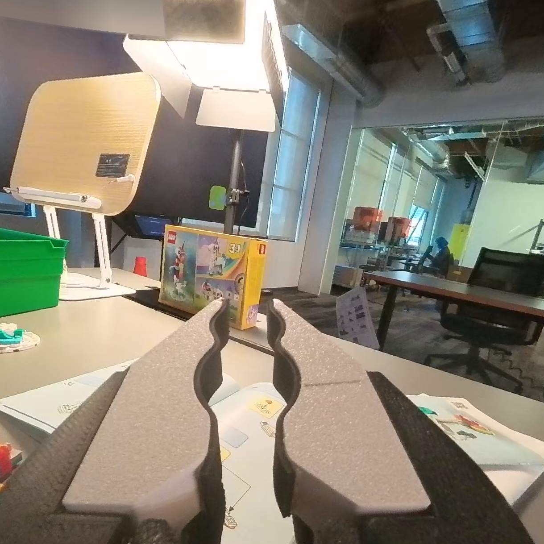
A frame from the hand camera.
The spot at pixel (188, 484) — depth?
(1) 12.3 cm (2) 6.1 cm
2
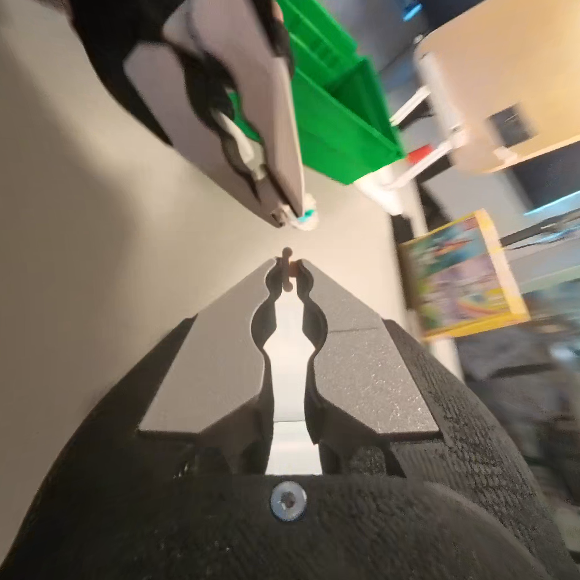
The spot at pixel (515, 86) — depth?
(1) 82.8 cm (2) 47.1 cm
2
